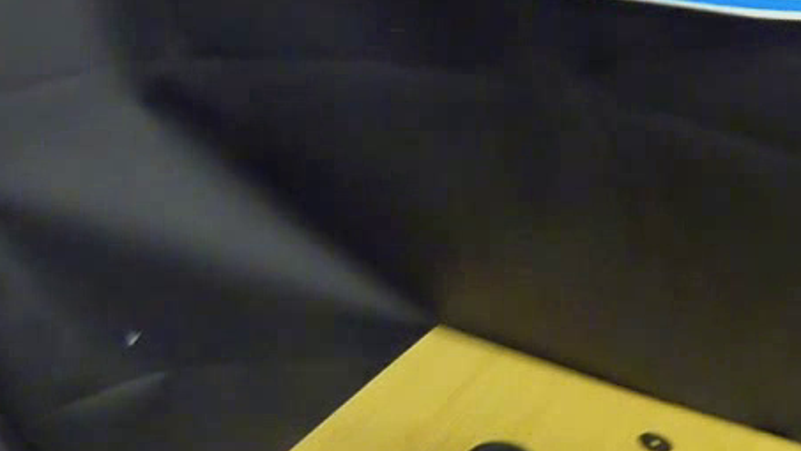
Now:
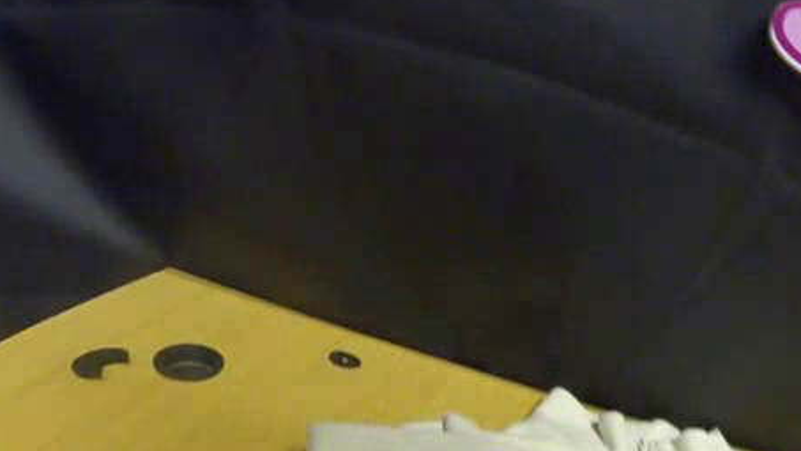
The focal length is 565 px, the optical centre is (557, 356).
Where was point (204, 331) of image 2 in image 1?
[504, 418]
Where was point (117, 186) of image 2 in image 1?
[372, 258]
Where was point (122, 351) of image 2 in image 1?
out of view
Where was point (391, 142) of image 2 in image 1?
[741, 245]
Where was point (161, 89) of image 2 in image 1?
[414, 163]
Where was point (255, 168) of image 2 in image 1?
[561, 257]
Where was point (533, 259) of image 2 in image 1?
out of view
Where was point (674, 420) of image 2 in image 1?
out of view
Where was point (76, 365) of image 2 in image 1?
out of view
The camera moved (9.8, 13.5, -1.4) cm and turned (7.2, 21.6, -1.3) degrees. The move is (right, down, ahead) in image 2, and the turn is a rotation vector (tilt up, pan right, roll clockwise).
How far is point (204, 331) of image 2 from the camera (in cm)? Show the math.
Same point in image 1: (504, 418)
Lens distortion: too large to triangulate
Estimated depth ≈ 40.4 cm
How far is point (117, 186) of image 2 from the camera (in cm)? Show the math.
Same point in image 1: (372, 258)
Lens distortion: too large to triangulate
Estimated depth ≈ 39.4 cm
